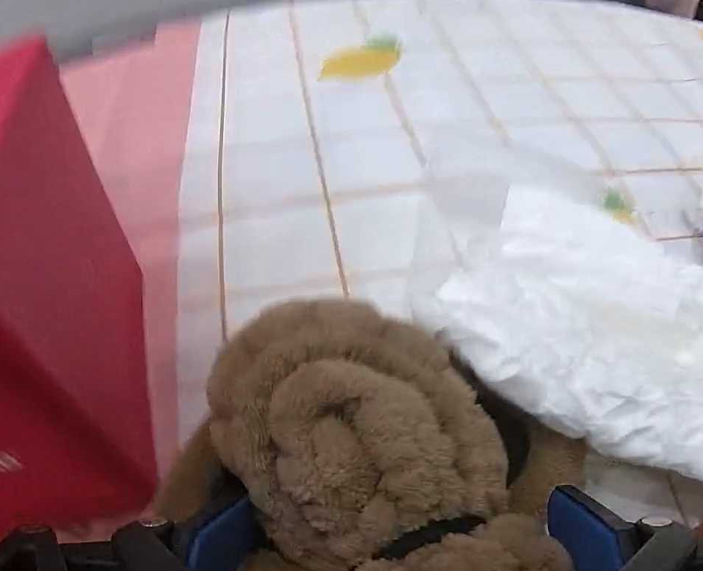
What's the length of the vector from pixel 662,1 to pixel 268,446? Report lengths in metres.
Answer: Estimated: 1.683 metres.
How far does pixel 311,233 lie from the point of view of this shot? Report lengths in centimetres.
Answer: About 24.6 centimetres.
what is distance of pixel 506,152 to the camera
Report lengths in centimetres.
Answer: Estimated at 27.9 centimetres.
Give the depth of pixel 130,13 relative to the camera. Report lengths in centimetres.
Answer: The depth is 134.7 centimetres.
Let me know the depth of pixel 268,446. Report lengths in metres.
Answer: It's 0.129 metres away.
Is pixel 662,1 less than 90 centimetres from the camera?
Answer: No.
